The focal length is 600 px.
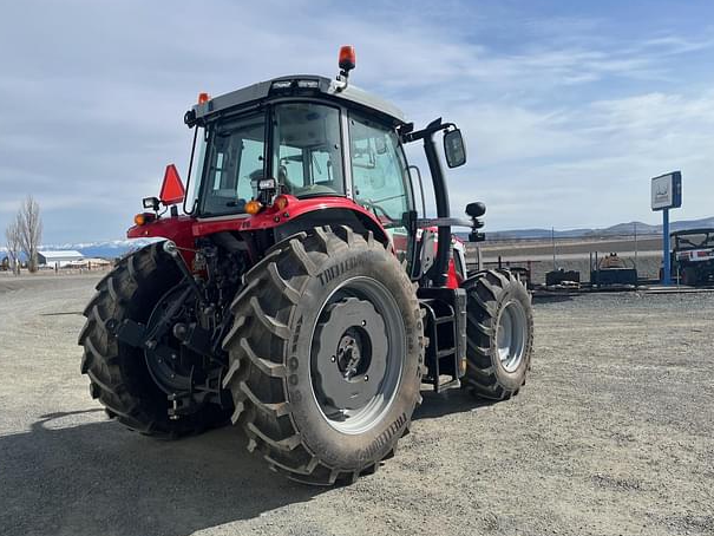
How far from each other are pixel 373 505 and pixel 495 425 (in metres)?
1.89

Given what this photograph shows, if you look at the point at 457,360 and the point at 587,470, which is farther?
the point at 457,360

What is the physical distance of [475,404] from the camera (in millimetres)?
5918

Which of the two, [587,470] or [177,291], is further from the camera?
[177,291]

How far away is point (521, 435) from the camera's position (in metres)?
4.87

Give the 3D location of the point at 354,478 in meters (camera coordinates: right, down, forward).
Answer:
(-0.02, 1.38, 3.95)

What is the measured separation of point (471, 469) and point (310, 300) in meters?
1.67

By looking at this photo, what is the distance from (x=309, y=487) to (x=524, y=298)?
351cm

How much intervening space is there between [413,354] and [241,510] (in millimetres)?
1602

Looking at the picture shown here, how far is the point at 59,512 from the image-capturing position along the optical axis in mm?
3676

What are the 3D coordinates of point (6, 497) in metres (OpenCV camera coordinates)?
(-2.26, 1.48, 3.93)

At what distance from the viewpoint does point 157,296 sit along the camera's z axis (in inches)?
191

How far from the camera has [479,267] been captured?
25.3 feet

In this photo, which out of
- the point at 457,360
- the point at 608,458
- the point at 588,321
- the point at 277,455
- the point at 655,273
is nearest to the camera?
the point at 277,455

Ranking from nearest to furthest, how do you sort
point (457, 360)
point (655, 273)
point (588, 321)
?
1. point (457, 360)
2. point (588, 321)
3. point (655, 273)

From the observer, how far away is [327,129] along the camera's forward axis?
4640 millimetres

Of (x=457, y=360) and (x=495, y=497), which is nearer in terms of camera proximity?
(x=495, y=497)

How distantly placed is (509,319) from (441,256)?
123 centimetres

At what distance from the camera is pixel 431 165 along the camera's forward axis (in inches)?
227

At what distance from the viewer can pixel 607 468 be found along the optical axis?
410cm

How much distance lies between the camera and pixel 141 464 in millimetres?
4476

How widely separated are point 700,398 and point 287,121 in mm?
4683

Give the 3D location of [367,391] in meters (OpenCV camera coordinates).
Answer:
(0.08, 0.87, 4.26)
